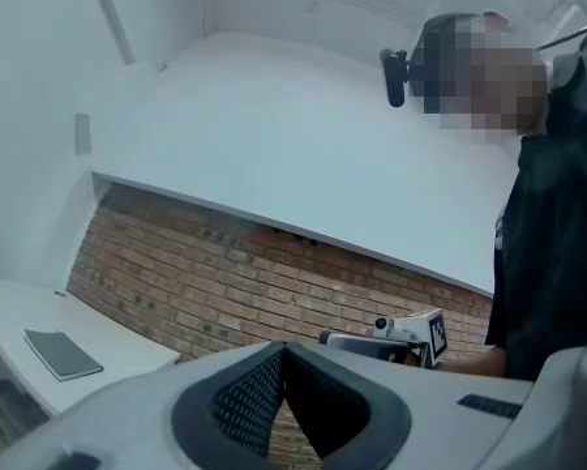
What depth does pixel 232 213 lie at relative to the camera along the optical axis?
840mm

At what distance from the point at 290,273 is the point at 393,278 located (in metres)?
0.539

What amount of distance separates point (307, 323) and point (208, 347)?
448 mm

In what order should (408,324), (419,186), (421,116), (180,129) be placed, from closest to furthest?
1. (408,324)
2. (180,129)
3. (419,186)
4. (421,116)

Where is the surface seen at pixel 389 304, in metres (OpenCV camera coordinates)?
(0.484, 0.345, 0.909)

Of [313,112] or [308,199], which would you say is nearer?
[308,199]

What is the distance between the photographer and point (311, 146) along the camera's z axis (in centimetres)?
95.9

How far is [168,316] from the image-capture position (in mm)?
737

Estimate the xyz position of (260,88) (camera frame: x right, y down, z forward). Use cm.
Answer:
(-19.4, -91.5, 106.1)

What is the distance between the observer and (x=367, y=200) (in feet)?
3.006

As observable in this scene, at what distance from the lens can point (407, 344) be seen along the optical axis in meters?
0.206

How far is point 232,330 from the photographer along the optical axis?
76.7cm

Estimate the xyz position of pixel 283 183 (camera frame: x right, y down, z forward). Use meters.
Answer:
(-0.042, -0.231, 0.868)

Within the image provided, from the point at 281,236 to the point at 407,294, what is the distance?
0.726 metres

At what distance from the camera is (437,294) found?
96.9cm

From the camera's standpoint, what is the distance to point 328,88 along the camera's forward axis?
3.800ft

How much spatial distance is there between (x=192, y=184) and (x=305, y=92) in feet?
3.010

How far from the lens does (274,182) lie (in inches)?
33.94

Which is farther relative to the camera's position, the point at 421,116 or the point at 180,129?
the point at 421,116

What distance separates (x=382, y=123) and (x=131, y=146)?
4.859 ft

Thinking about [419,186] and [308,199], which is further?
[419,186]

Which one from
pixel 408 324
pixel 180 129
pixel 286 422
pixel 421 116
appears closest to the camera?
pixel 408 324

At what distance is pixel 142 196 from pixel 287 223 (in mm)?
807
